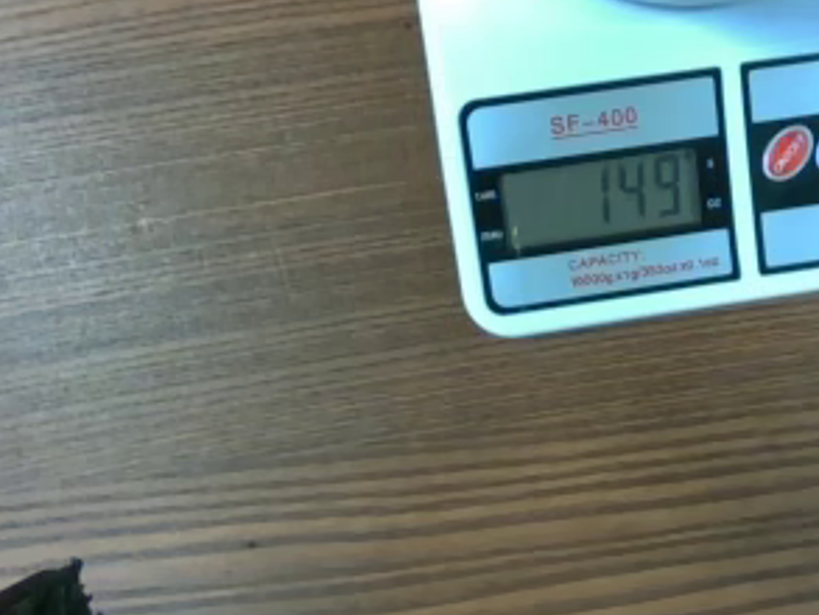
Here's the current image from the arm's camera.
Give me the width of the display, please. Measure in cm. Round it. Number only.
2
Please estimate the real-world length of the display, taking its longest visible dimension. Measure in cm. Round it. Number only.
5
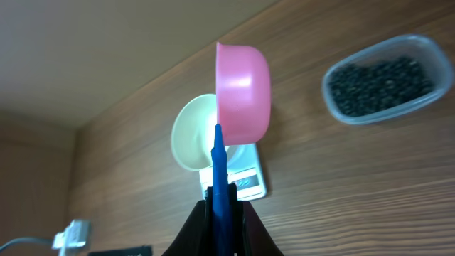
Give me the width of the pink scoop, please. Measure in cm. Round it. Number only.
3
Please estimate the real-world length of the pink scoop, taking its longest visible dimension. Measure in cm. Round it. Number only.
6
